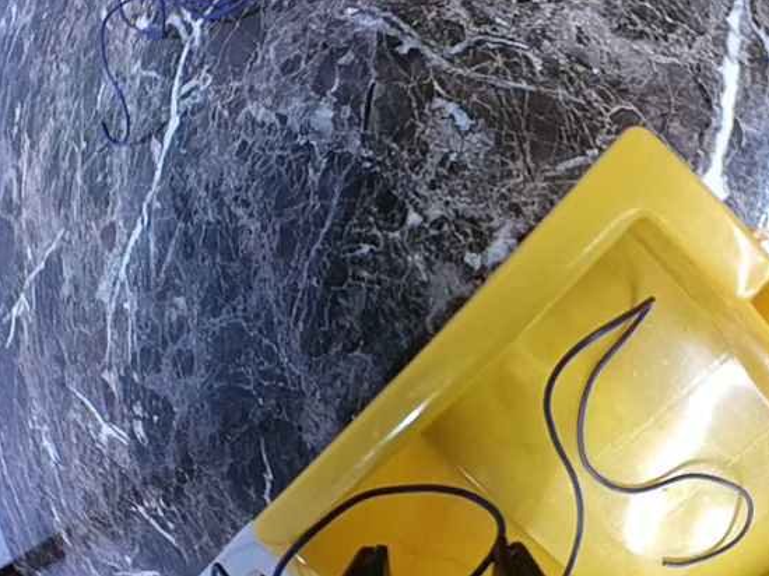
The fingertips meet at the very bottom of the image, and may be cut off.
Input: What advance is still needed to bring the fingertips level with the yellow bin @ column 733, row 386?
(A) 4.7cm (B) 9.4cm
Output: (A) 4.7cm
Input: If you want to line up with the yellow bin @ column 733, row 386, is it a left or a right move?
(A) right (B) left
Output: (A) right
